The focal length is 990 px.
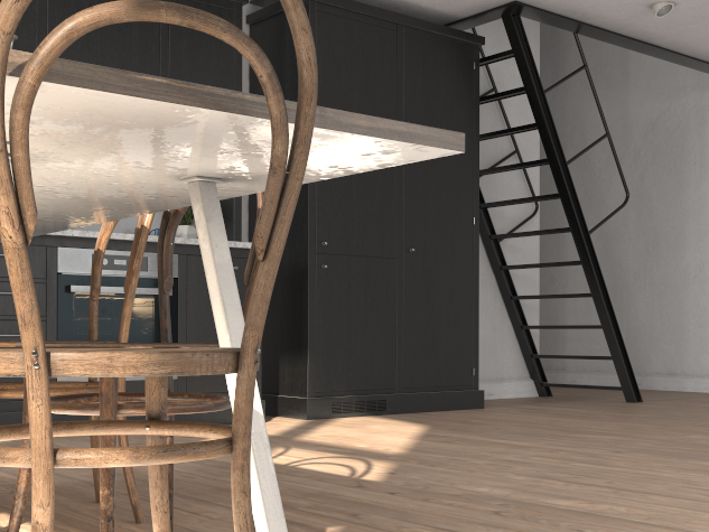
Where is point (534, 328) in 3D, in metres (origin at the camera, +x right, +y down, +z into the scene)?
(1.32, 0.46, 7.24)

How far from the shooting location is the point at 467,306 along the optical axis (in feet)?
20.5

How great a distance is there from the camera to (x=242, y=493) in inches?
47.8

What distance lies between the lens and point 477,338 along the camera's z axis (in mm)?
6290

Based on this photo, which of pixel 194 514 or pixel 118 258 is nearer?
pixel 194 514

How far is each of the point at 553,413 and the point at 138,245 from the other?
12.9ft

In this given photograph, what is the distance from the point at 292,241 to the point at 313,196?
11.1 inches

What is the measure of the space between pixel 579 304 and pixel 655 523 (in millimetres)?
6876

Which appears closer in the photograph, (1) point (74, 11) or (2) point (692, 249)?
(1) point (74, 11)

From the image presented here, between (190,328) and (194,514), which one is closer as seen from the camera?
(194,514)

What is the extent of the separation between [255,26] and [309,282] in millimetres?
1631

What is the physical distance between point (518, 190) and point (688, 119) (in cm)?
193

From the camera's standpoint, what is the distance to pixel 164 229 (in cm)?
231

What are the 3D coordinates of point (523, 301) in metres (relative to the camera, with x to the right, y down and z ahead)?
(1.28, 0.27, 7.49)

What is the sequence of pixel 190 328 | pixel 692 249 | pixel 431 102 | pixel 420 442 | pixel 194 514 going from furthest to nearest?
pixel 692 249, pixel 431 102, pixel 190 328, pixel 420 442, pixel 194 514

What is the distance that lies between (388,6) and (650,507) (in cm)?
417

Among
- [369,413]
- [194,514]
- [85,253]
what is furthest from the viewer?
[369,413]

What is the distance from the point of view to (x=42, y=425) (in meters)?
1.09

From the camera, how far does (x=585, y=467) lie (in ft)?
11.4

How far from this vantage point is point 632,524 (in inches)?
95.6

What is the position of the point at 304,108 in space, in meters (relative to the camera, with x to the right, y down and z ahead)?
(-0.06, -0.20, 1.25)

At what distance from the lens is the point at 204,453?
118 centimetres

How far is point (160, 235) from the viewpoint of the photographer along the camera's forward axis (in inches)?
90.8
